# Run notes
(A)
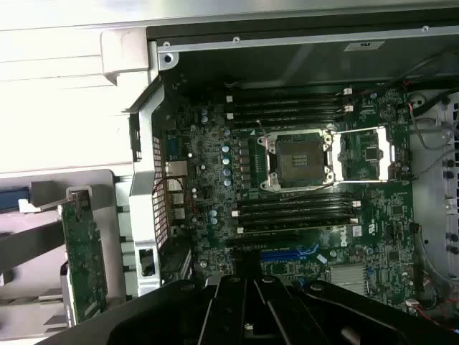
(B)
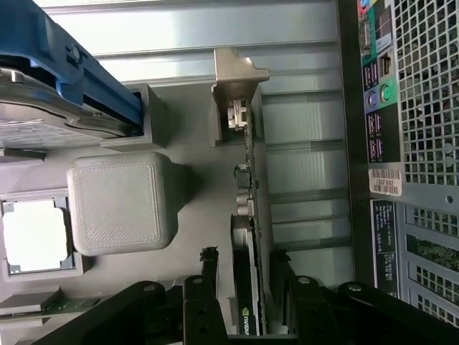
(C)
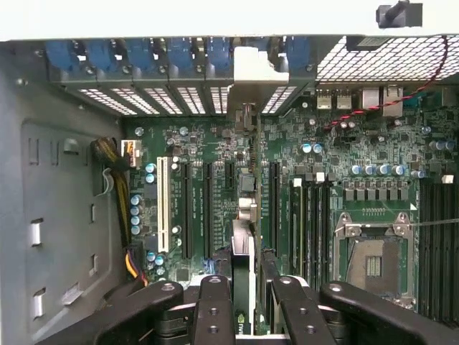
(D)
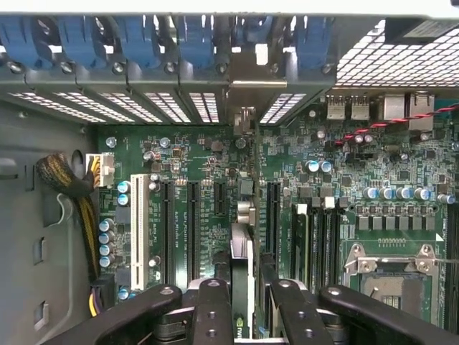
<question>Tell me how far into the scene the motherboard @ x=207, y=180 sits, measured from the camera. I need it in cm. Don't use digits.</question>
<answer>twenty-two centimetres</answer>
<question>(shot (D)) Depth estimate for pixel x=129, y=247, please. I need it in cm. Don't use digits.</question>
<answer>twenty-two centimetres</answer>
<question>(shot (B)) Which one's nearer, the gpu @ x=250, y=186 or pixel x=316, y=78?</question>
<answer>the gpu @ x=250, y=186</answer>
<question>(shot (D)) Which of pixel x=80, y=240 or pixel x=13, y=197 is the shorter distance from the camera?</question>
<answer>pixel x=13, y=197</answer>
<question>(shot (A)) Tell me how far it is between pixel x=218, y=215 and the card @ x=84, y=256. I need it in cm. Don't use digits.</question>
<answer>sixteen centimetres</answer>
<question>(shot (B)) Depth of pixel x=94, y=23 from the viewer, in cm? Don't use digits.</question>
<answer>twenty-two centimetres</answer>
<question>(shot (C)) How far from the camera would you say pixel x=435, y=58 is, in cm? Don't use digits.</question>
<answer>eighteen centimetres</answer>
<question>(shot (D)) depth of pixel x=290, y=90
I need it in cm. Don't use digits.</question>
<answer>twelve centimetres</answer>
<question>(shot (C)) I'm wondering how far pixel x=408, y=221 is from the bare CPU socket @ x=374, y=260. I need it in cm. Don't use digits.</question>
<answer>five centimetres</answer>
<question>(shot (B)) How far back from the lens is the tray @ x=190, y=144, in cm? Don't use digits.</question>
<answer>twenty-two centimetres</answer>
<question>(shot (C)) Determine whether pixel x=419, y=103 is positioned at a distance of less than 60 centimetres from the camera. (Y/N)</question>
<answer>Y</answer>
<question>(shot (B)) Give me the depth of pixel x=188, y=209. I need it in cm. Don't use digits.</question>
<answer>twenty-two centimetres</answer>
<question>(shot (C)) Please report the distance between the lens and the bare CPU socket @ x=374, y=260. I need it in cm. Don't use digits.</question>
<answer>twenty-six centimetres</answer>
